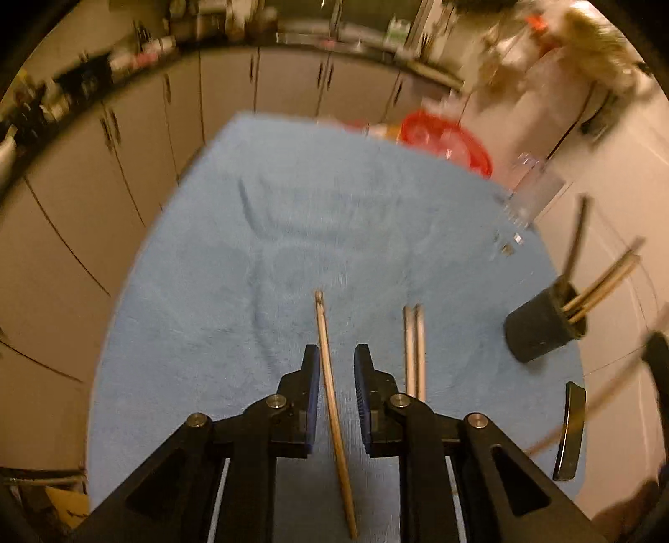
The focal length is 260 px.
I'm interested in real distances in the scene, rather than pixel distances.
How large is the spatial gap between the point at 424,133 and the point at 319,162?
1.498 feet

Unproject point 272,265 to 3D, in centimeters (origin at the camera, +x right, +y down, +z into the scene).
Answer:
(-6.3, -2.2, 25.5)

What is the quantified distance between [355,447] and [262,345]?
119 mm

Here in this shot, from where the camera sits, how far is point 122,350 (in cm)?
17.3

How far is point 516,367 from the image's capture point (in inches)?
10.14

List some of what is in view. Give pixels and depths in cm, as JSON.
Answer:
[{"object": "pale wooden chopstick", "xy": [330, 388], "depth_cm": 20.7}, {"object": "blue towel-covered table", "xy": [259, 233], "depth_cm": 27.1}]

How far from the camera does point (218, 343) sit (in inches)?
8.04

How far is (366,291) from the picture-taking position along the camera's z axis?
26.4 centimetres

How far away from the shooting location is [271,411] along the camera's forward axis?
0.07m

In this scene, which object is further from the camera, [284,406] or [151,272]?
[151,272]

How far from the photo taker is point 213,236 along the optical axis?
0.26m

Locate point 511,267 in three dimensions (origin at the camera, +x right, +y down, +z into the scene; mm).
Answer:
(294, -32, 351)

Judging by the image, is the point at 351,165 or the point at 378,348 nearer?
the point at 378,348

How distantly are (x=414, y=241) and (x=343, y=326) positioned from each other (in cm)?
15.7

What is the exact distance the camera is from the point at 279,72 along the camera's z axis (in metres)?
0.97

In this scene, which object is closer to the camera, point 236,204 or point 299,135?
point 236,204

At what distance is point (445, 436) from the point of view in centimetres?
6.2

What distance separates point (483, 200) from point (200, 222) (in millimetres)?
500
